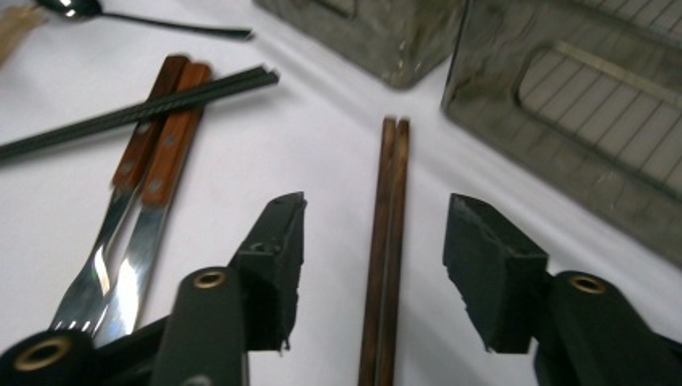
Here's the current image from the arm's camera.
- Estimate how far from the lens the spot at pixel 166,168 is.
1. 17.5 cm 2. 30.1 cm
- 1
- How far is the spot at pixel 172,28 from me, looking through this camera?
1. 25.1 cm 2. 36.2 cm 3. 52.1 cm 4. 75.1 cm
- 1
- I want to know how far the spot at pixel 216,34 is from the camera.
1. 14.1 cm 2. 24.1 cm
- 2
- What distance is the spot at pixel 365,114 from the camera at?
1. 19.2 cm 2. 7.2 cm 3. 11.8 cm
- 1
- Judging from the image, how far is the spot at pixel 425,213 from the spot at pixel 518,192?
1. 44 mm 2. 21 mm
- 1
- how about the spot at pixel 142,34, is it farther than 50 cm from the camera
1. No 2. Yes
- 1
